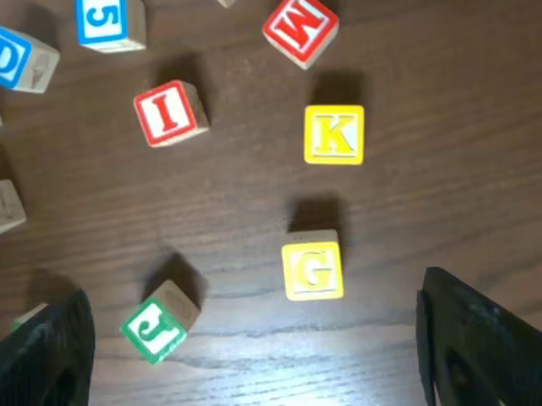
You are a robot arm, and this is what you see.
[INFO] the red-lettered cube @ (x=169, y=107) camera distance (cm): 26
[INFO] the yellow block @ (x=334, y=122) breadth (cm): 3
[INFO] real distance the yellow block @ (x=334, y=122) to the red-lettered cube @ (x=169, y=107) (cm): 9
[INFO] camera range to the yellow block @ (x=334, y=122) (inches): 9
